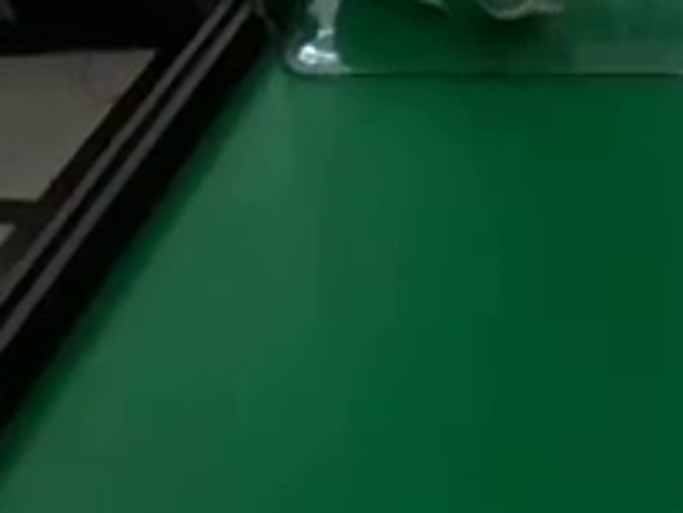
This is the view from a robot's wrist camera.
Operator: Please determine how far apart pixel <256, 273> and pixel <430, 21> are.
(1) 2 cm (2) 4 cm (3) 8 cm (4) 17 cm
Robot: (4)
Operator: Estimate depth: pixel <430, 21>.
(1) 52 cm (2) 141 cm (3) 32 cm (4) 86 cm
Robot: (1)
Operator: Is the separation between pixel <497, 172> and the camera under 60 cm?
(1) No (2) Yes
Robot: (2)
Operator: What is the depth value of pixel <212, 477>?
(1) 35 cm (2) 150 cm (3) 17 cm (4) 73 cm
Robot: (1)
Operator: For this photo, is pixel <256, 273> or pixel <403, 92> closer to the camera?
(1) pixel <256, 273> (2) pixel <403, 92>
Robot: (1)
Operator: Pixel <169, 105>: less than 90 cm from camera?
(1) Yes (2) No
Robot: (1)
